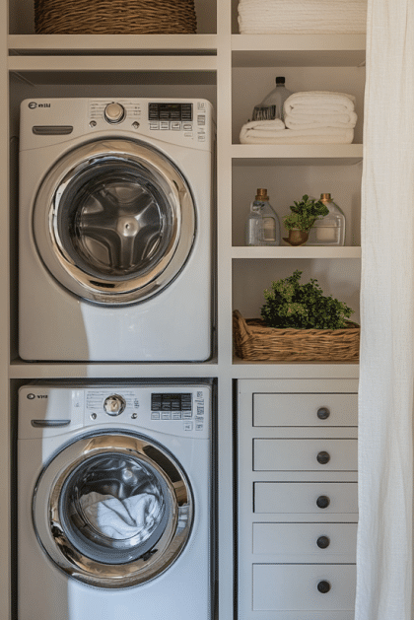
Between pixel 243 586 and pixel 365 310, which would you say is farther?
pixel 243 586

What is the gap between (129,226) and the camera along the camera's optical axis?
2130 millimetres

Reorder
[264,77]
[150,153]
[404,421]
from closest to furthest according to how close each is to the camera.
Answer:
[404,421] → [150,153] → [264,77]

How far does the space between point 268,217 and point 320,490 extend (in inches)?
34.4

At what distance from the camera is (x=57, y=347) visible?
213 centimetres

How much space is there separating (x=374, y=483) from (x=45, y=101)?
1408mm

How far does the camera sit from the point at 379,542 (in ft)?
5.67

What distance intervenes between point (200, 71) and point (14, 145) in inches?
26.3

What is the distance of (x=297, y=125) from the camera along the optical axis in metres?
2.13

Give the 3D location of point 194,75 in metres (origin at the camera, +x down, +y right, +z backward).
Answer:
(-0.78, -0.04, -2.29)

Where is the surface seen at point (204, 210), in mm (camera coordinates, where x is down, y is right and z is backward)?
(-299, -7, -2082)

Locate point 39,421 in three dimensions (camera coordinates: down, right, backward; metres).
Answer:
(0.33, -0.50, -2.13)

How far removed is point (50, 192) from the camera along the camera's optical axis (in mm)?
2075

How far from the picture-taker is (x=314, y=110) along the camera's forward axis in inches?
83.1

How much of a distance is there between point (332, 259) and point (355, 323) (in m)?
0.36

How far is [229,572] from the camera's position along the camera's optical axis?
2.19 metres

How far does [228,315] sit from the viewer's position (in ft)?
7.02

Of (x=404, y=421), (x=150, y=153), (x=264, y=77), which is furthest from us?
(x=264, y=77)

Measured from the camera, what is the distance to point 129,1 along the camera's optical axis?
205cm

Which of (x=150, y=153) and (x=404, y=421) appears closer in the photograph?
(x=404, y=421)

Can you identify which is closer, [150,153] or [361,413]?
[361,413]

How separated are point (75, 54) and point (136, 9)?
0.95ft

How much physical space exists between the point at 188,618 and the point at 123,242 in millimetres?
1152
